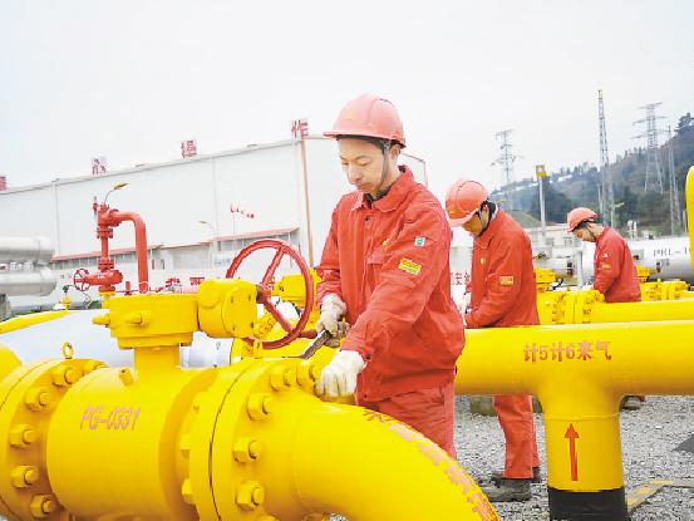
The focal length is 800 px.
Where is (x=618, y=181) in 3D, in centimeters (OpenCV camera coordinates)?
(2275, -663, 6722)

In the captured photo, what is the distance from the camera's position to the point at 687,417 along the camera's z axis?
20.7 feet

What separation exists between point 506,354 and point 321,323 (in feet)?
4.06

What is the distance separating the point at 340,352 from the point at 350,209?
753 millimetres

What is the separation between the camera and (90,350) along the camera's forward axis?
16.1 feet

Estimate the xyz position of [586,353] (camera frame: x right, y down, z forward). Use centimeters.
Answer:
(96, 37, 320)

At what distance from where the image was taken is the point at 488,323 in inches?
161

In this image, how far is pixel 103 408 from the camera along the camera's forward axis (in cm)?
189

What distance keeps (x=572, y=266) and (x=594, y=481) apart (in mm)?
8337

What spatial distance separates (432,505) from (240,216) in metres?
25.1

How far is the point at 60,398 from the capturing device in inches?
80.9

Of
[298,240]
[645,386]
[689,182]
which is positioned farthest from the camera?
[298,240]

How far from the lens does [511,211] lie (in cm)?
3769

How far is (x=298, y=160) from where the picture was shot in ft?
83.3

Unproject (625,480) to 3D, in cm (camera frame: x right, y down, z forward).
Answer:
(153, 121, 441)

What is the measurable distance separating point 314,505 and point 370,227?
98 cm

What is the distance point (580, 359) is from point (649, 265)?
49.4 ft

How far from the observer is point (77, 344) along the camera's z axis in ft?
16.4

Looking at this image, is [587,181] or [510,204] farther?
[587,181]

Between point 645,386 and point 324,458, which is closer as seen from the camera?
point 324,458

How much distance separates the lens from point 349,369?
1898mm

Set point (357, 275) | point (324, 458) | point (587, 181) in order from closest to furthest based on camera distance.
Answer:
point (324, 458) → point (357, 275) → point (587, 181)

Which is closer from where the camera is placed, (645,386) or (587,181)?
(645,386)
